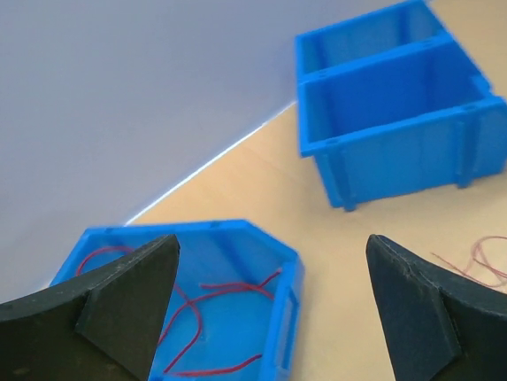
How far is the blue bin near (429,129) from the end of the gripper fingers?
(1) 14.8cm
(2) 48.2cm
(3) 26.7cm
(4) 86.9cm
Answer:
3
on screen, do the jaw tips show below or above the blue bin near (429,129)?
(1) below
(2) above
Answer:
1
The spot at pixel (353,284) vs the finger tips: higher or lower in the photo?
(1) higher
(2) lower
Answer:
2
